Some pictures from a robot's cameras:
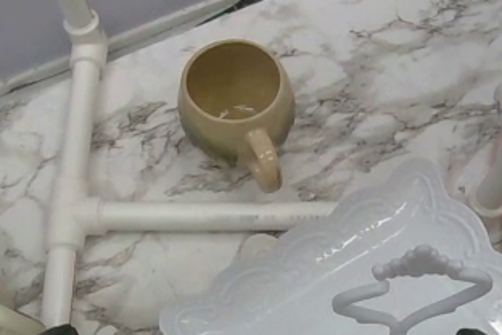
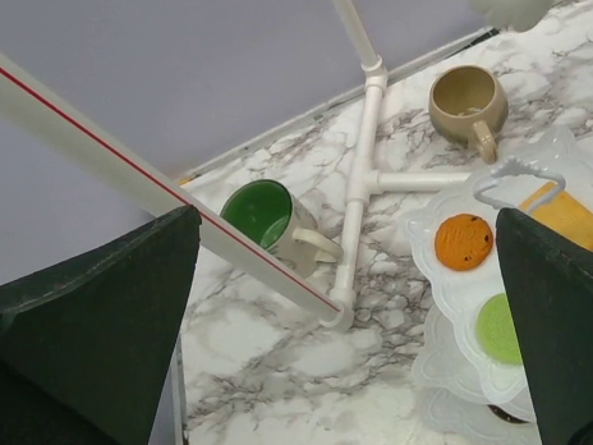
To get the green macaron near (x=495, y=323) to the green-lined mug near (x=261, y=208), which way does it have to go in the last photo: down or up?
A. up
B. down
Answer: A.
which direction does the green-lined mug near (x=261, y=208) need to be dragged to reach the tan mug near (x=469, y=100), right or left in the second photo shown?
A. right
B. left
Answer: A.
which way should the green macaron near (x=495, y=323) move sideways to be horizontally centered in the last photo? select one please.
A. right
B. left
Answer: B.
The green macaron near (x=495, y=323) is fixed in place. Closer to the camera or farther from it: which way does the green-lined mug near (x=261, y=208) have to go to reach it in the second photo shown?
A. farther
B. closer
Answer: B.
